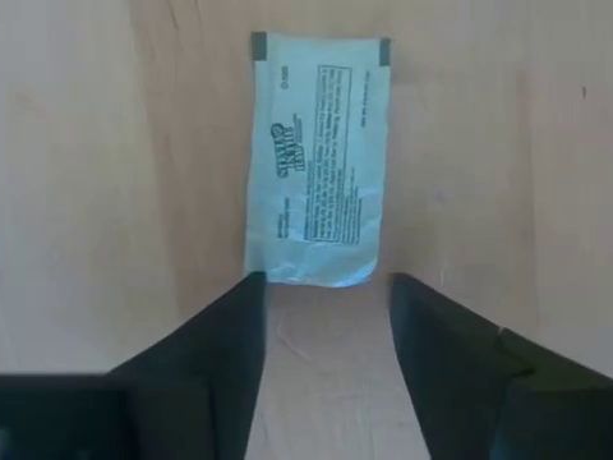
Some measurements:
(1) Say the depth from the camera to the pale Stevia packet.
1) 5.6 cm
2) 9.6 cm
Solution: 2)
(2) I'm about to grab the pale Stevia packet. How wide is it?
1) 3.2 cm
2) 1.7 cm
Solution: 1)
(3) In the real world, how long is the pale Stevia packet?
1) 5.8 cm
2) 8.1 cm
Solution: 1)
